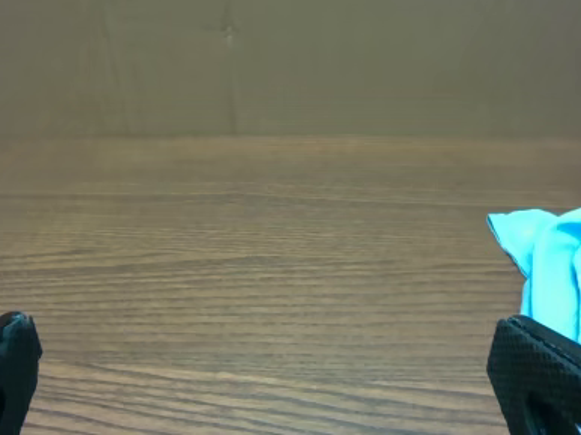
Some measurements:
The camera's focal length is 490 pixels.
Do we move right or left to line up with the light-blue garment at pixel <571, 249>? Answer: right
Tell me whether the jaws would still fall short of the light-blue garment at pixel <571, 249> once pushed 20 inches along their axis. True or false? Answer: false
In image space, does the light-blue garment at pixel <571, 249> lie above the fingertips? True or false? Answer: true
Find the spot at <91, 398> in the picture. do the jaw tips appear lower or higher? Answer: higher
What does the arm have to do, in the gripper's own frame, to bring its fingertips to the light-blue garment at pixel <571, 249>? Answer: right 8.7 inches / down 5.2 inches / forward 8.7 inches
